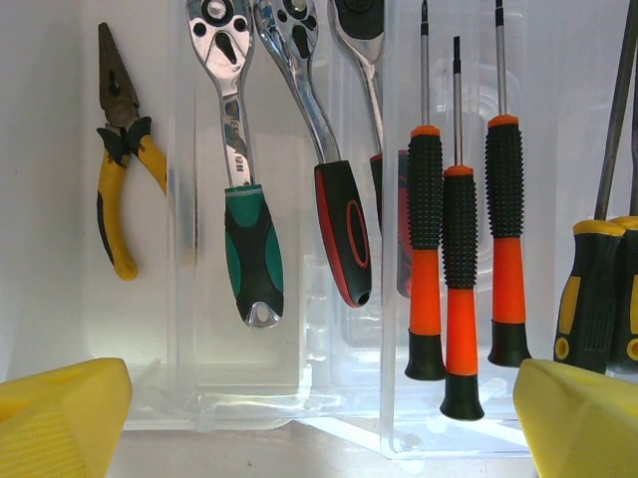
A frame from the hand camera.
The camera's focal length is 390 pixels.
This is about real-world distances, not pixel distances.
The distance from point (534,312) to point (571,392) is 22.1 cm.
Depth-wise, point (171,327) exceeds point (571,392) by 18.3 cm.
The real-world distance between point (538,197) and point (279,172) is approximately 17.8 cm.
The actual distance between point (171,327) and point (488,157) is close to 21.4 cm.
The distance from the camera to point (538,197) is 26.8 cm.
